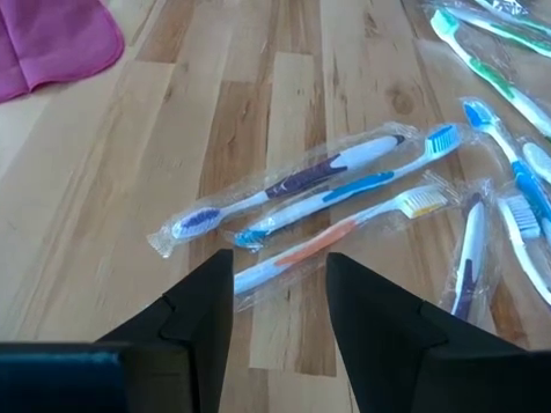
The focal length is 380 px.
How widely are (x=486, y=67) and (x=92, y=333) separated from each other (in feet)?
1.241

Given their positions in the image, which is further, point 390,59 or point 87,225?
point 390,59

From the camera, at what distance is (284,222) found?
23.1 cm

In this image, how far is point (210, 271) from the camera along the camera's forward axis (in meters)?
0.089

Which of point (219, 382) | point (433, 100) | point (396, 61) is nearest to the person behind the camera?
point (219, 382)

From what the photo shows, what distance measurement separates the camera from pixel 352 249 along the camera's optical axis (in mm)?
231

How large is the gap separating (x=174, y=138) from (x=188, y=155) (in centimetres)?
2.1

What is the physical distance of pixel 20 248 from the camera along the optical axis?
21.0cm

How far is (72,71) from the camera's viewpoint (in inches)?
12.16

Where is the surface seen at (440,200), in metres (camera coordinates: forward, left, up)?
(0.251, -0.106, 0.004)

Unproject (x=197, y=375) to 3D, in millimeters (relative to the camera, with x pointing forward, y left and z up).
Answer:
(62, 13, -29)

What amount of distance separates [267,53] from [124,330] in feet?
1.082

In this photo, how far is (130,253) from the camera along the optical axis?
0.706 feet

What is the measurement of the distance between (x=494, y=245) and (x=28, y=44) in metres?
0.403

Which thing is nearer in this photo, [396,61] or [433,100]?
[433,100]

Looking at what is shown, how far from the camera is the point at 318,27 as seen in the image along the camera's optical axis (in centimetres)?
38.2

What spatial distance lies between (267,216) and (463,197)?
134 millimetres

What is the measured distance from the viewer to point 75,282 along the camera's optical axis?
7.92 inches

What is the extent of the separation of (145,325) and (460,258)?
0.704 feet

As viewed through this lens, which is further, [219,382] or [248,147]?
[248,147]

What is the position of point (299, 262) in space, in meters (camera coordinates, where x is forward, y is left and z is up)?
(0.220, -0.013, -0.032)

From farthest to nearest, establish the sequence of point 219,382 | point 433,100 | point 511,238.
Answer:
point 433,100
point 511,238
point 219,382

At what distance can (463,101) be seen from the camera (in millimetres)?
326
